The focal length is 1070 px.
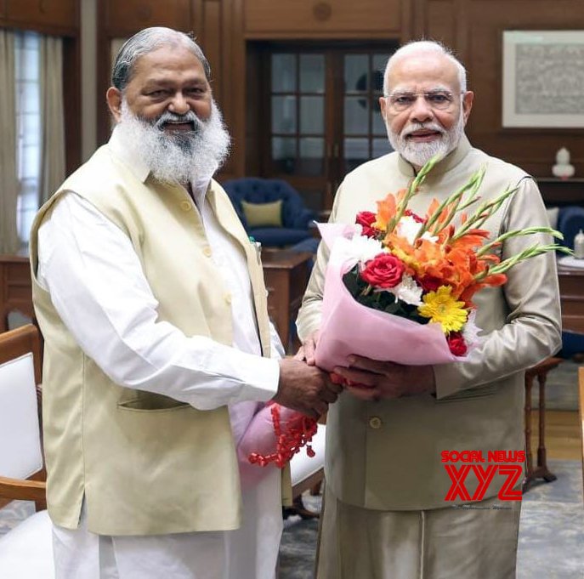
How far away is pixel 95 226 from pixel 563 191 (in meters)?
9.03

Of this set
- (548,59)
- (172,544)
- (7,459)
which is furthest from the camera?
(548,59)

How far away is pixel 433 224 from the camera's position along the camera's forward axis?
2008mm

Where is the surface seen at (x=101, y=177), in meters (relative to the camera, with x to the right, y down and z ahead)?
(-0.37, -0.22, 2.09)

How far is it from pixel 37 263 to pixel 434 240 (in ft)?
2.56

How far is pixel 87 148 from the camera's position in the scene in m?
11.6

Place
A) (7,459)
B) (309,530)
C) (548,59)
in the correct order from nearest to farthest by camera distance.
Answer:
(7,459) < (309,530) < (548,59)

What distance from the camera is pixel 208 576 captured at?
2.18 m

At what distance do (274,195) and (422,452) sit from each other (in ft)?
27.9

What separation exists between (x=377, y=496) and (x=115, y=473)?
0.64 m

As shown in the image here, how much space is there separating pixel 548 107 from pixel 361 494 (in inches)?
354

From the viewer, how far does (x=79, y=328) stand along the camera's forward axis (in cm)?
199

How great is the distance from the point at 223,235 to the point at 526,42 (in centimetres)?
908

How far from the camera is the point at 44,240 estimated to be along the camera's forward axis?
204 cm

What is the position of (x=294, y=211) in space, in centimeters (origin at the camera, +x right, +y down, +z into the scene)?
(3, -78, 1066)

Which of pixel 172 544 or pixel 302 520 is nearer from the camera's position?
pixel 172 544

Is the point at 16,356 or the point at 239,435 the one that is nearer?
the point at 239,435

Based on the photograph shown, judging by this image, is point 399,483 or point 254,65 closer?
point 399,483

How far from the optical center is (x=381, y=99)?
8.22ft

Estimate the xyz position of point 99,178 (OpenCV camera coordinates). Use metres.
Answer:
(-0.38, -0.22, 2.09)

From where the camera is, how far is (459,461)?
2.38 m

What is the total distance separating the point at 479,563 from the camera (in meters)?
2.41

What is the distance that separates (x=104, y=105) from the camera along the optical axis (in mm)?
11625
